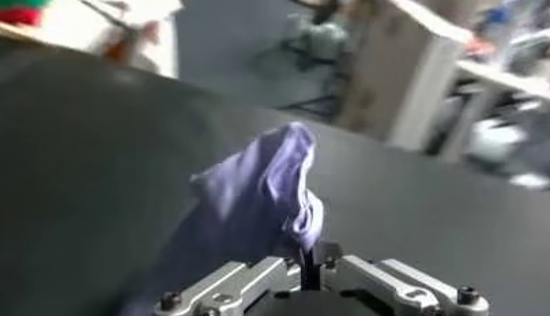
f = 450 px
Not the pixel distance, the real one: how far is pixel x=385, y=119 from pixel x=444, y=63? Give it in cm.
That's roughly 27.9 cm.
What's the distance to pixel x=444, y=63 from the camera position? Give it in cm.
That's 130.3 cm.
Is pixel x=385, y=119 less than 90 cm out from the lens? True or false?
False.
